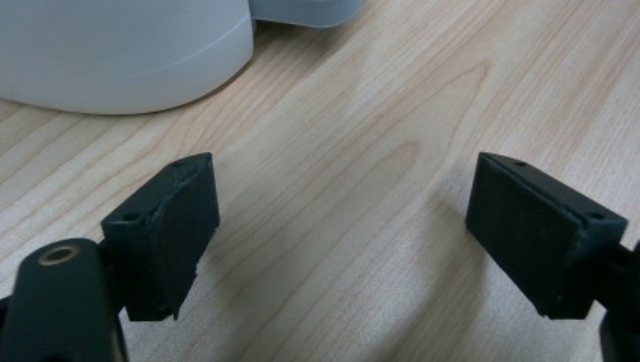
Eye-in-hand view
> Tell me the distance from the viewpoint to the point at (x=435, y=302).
The camera is 93 millimeters from the point at (x=435, y=302).
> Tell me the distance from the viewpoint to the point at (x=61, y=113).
The camera is 118 millimeters from the point at (x=61, y=113).
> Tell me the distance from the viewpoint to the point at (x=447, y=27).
The camera is 139 millimeters from the point at (x=447, y=27).
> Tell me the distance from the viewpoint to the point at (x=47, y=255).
The camera is 61 millimeters from the point at (x=47, y=255).
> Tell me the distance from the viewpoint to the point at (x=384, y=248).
The camera is 99 millimeters from the point at (x=384, y=248).
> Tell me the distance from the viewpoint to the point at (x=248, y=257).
The camera is 98 millimeters from the point at (x=248, y=257).
